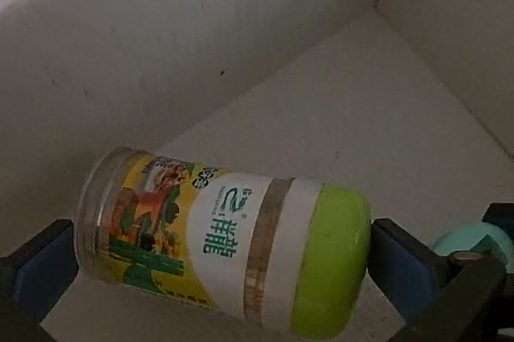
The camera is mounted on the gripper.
Suppose the picture is rotated 270 degrees counterclockwise. Is the white cardboard box near [60, 67] then in the top or bottom half? Return JSON.
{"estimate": "top"}
Relative to the white cardboard box near [60, 67], is steering to the left a move away from or toward it? Return JSON.
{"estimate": "toward"}
